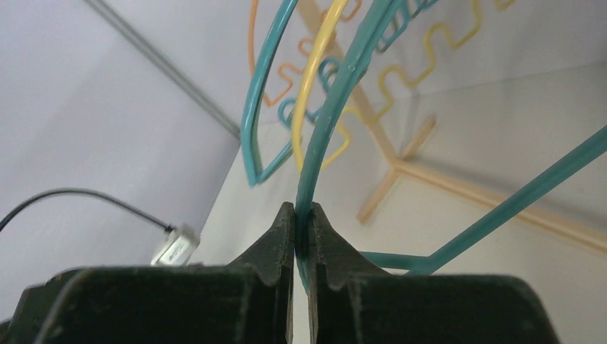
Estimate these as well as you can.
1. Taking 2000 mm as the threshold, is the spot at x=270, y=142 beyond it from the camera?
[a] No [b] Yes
[a]
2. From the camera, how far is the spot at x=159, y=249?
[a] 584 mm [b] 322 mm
[b]
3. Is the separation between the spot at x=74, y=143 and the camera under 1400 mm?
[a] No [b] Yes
[b]
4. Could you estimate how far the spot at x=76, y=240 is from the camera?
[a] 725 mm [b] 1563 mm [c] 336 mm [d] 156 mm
[a]
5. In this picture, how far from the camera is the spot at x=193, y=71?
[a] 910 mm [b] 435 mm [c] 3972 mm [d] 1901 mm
[a]
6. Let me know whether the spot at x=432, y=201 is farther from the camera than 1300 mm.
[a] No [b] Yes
[a]
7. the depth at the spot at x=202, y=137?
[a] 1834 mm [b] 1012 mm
[b]
